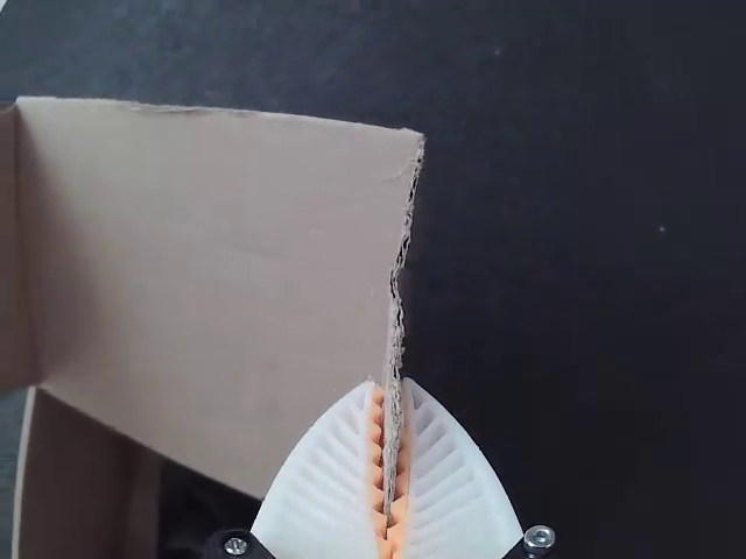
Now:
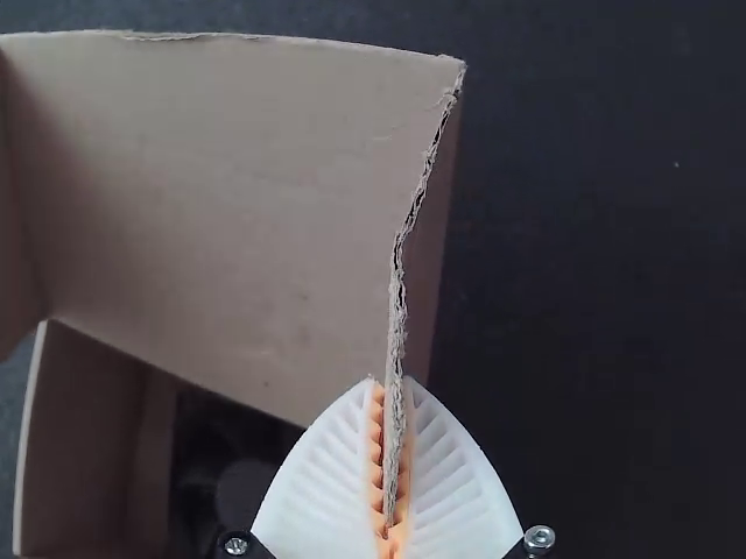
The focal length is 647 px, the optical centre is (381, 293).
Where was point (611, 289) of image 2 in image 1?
[583, 362]
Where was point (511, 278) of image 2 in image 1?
[482, 354]
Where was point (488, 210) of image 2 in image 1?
[460, 286]
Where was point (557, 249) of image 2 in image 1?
[529, 324]
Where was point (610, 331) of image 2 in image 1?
[581, 404]
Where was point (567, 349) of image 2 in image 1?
[537, 424]
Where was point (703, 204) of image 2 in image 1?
[680, 270]
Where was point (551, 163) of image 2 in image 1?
[524, 236]
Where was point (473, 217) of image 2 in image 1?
[445, 293]
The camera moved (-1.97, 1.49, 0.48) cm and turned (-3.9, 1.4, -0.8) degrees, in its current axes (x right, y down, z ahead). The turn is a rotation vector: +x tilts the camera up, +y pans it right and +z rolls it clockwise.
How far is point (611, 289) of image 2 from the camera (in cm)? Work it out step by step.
Match in image 1: (583, 362)
Lens distortion: too large to triangulate
Estimated depth ≈ 27.1 cm
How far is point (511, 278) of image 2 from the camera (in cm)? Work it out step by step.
Match in image 1: (482, 354)
Lens distortion: small
With the camera's turn undone = (482, 354) rotated by (3.9, -1.4, 0.8) degrees = (465, 311)
Parallax in x = 465 − 511 = -46 px
Pixels from centre = 465 − 381 = 84 px
Depth = (focal length × move right − pixels from centre × move ahead) / parallax = (647 × (-1.97) − 84 × 0.48) / (-46) = (-1274.59 − 40.32) / (-46) = -1314.91 / (-46) = 28.6 cm
